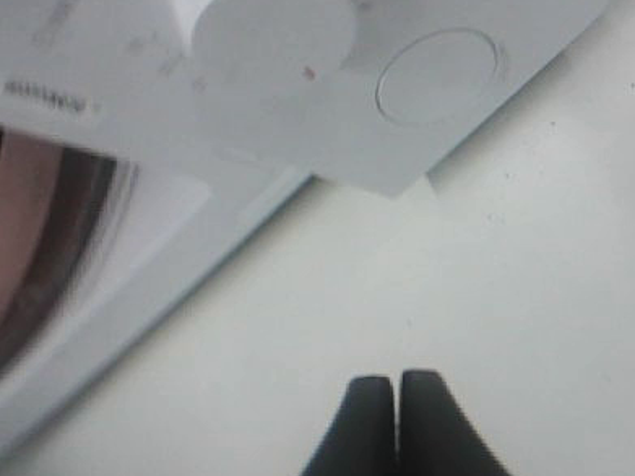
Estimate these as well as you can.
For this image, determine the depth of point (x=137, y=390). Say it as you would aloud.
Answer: thirty-five centimetres
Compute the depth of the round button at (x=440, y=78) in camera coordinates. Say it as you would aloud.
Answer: twenty-two centimetres
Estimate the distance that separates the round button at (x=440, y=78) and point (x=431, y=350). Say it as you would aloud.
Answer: eight centimetres
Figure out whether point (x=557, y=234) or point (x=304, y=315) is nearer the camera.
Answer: point (x=557, y=234)
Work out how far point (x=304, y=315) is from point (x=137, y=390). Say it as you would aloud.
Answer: ten centimetres
